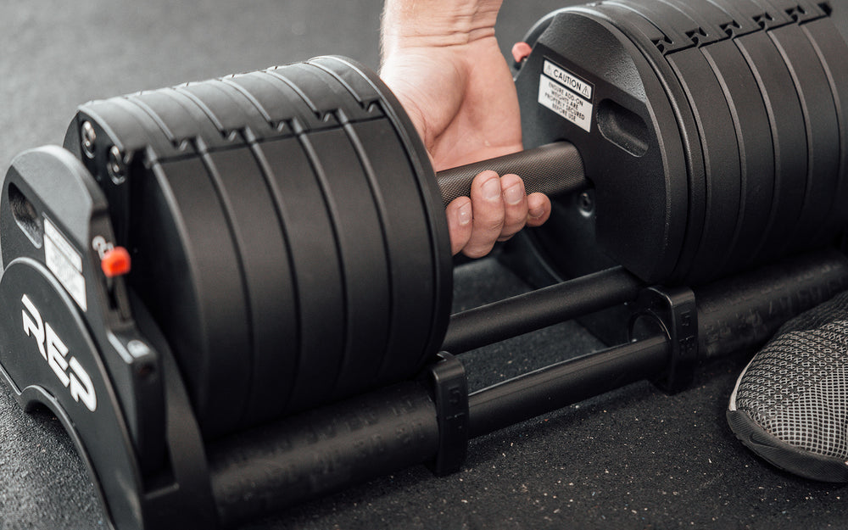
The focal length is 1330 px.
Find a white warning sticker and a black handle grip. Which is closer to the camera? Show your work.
White warning sticker: at (64, 263), depth ~ 76.4 cm
Black handle grip: at (526, 165), depth ~ 92.8 cm
Depths: 76.4 < 92.8
Answer: white warning sticker
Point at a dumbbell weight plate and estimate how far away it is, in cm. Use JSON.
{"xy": [380, 305], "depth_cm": 78.4}
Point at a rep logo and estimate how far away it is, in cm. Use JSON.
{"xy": [58, 356], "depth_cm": 80.8}
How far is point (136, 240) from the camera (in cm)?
76.7
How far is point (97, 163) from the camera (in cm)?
77.8
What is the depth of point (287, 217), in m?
0.76
